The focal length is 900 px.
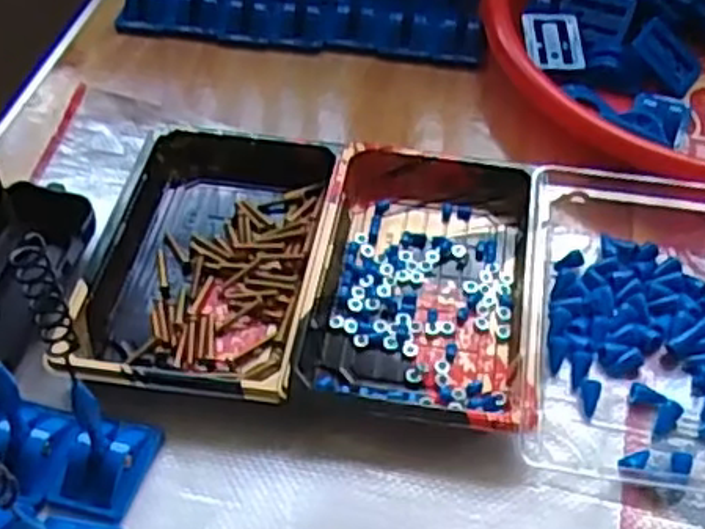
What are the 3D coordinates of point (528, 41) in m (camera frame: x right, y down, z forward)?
(0.110, -0.140, 0.559)

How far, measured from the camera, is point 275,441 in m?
0.403

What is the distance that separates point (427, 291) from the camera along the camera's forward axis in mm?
452

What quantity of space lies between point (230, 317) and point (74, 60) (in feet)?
0.804

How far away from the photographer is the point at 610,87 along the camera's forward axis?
549 mm

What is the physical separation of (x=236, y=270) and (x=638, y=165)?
0.732ft

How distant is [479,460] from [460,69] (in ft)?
0.904

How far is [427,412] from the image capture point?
1.338ft

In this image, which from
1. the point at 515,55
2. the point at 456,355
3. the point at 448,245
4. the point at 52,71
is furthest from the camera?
the point at 52,71

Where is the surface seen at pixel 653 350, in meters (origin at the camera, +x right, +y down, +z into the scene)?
(0.142, 0.041, 0.419)

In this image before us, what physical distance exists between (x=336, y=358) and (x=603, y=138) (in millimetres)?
195

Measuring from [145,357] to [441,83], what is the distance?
25.9cm

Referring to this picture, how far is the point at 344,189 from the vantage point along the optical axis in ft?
1.544

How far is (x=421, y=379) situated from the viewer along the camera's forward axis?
1.375 feet

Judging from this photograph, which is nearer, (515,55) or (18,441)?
(18,441)

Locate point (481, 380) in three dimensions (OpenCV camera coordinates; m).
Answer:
(0.060, 0.054, 0.418)

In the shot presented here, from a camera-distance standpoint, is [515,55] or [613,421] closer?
[613,421]

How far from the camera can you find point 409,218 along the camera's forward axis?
48.5cm

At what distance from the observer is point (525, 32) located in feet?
1.848

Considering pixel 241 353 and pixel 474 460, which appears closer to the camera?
pixel 474 460

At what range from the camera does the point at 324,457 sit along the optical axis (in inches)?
15.61

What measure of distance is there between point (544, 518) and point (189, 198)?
255 millimetres

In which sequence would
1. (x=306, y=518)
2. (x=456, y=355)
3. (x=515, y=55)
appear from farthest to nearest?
(x=515, y=55) > (x=456, y=355) > (x=306, y=518)
